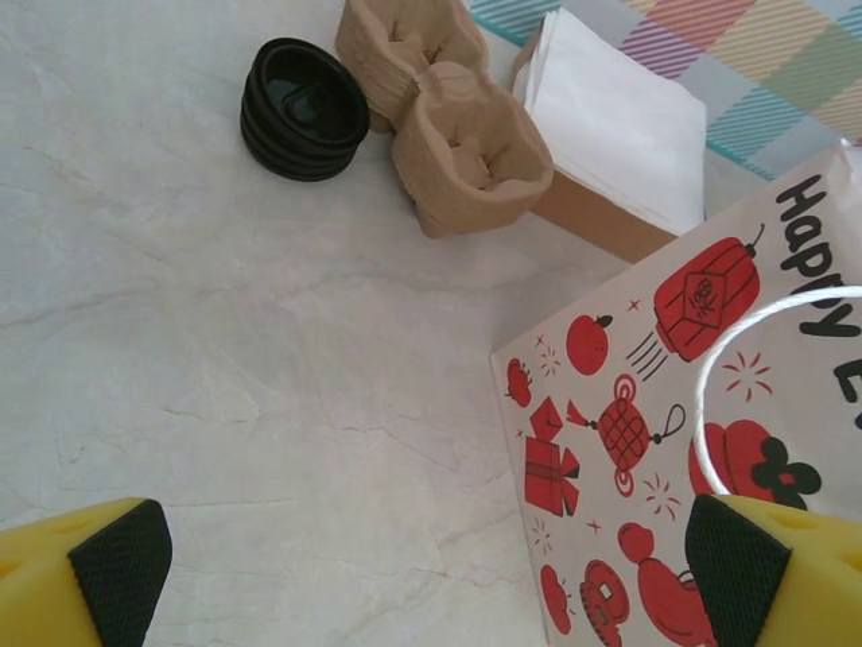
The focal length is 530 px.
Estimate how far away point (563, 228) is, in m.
0.51
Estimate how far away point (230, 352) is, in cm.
34.2
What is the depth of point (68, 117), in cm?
35.6
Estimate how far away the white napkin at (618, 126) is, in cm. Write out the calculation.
Real span ≈ 21.1 cm
Edge pixels: (525, 66), (702, 181)
Span in pixels = √((702 − 525)² + (181 − 66)²) = 211 px
Depth = focal length × real span ÷ span in pixels = 530 × 21.1 ÷ 211 = 53.0 cm
